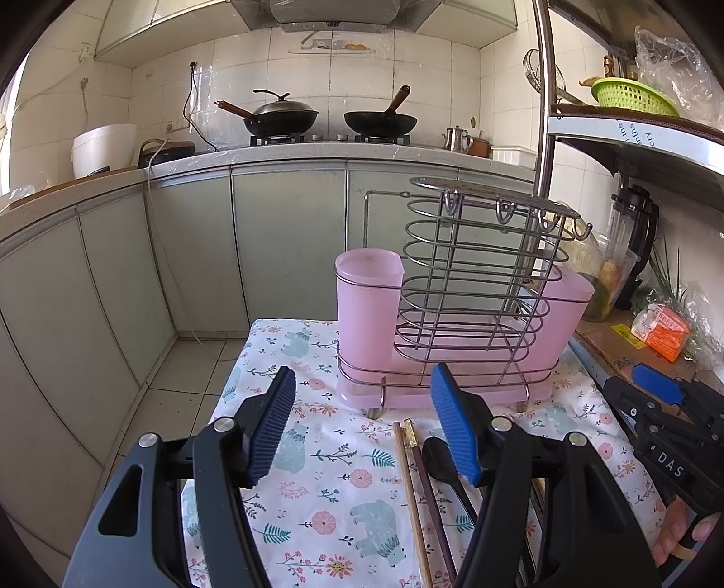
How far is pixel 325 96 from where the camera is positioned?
3.773 feet

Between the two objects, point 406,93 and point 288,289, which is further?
point 288,289

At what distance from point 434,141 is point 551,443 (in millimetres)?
1582

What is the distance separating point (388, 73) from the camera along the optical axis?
3.656ft

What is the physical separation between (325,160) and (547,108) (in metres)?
0.675

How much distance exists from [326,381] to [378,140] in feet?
3.529

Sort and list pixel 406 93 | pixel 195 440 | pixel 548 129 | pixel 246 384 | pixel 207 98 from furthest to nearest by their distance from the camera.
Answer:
pixel 207 98 > pixel 406 93 > pixel 548 129 > pixel 246 384 > pixel 195 440

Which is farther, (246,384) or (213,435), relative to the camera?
(246,384)

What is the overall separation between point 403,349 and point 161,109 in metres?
1.762

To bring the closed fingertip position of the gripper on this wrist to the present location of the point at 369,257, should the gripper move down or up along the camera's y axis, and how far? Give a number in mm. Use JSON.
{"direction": "up", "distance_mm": 72}

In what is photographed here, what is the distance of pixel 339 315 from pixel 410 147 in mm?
784

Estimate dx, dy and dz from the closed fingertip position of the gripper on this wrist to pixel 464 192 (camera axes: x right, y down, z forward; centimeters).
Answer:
(7.1, -10.7, 4.3)

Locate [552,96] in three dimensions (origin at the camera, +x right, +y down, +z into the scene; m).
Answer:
(0.400, -0.426, 0.364)

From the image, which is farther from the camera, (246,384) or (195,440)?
(246,384)

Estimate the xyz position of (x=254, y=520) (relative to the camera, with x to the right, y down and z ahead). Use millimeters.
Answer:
(-92, 189, 167)

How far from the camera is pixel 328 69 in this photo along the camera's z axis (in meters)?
1.071

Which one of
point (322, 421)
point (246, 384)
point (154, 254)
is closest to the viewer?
point (322, 421)

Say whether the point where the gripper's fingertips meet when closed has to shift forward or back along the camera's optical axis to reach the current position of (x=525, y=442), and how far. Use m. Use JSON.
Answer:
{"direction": "back", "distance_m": 0.069}

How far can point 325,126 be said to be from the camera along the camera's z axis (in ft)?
4.040

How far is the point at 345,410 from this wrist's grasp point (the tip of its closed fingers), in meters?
0.188

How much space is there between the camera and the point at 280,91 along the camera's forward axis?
1.099m

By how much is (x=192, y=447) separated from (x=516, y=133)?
4.746 ft

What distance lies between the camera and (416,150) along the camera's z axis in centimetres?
82.9

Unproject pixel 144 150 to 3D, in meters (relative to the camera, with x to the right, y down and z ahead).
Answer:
(-0.939, -0.634, 0.791)

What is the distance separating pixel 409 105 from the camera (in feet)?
3.983

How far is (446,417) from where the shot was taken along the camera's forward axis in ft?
0.299

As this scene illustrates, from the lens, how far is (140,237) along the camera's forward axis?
0.770 m
